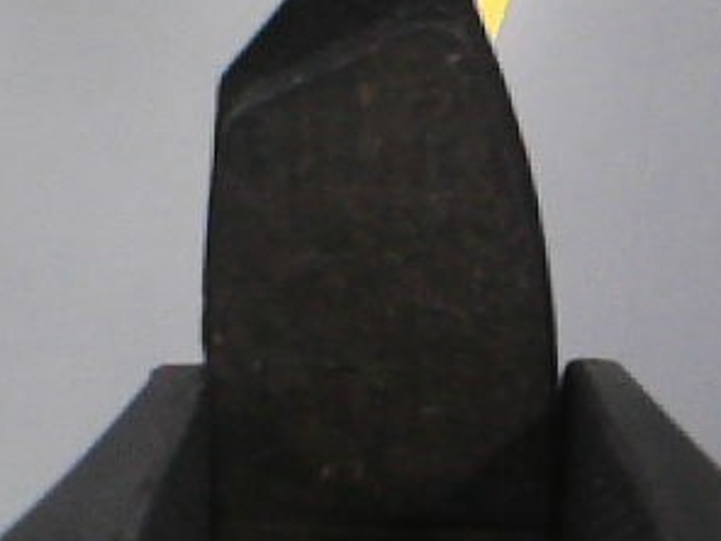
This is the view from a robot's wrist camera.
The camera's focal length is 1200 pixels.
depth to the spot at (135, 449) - 111 millimeters
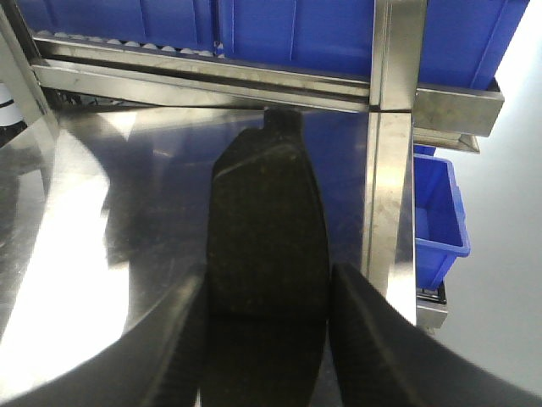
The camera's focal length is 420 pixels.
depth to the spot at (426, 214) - 1298 millimeters
